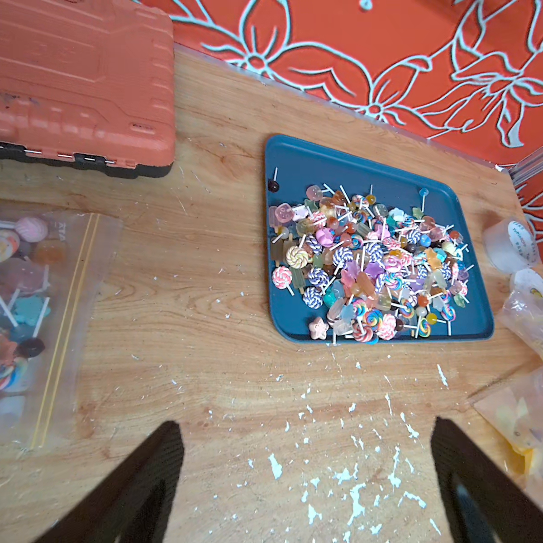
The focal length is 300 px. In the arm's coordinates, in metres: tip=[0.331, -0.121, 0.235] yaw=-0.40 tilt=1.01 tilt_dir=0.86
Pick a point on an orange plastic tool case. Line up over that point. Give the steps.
Orange plastic tool case: pixel (21, 79)
Where the gripper would land: (196, 428)
Gap right in the image ≈ -0.189 m
Gap up in the image ≈ 0.244 m
Image right, in the arm's axes = (cos(yaw), sin(yaw)) = (cos(-0.40), sin(-0.40)) = (0.921, -0.389)
Image up, in the arm's axes = (-sin(yaw), cos(yaw)) = (0.389, 0.921)
Move = gap right * image right + gap up * image up = -0.189 * (0.921, -0.389) + 0.244 * (0.389, 0.921) = (-0.079, 0.298) m
Goal = tip + move = (0.331, -0.121) + (-0.079, 0.298) = (0.252, 0.177) m
Distance to move = sqrt((-0.079)^2 + 0.298^2) = 0.308 m
Lined up before the move (within 0.02 m)? 0.308 >= 0.02, so no
